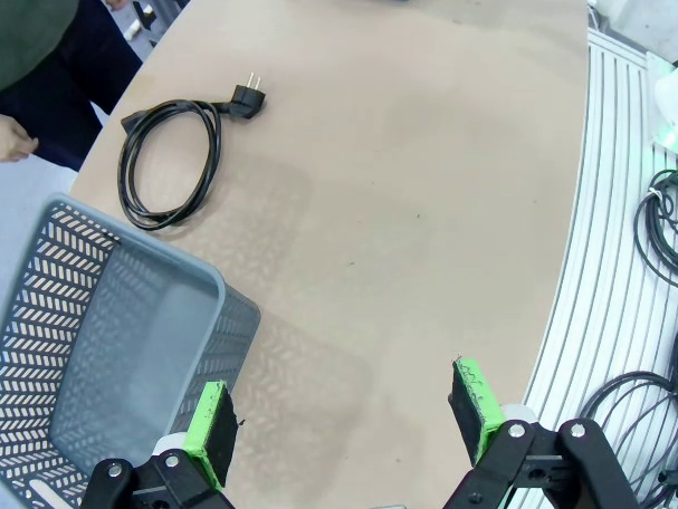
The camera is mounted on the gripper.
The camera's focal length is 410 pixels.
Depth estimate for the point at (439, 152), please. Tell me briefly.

The point at (439, 152) sits about 420 mm away.

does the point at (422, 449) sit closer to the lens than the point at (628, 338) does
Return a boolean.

True

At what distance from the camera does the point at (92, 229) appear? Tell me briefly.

The point at (92, 229) sits about 362 mm away.

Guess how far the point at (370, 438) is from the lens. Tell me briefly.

359 mm or so.

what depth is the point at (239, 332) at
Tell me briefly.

Somewhere near 341 mm.

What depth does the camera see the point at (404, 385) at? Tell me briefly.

Approximately 368 mm.

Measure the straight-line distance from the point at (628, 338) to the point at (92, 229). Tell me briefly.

They're about 716 mm apart.

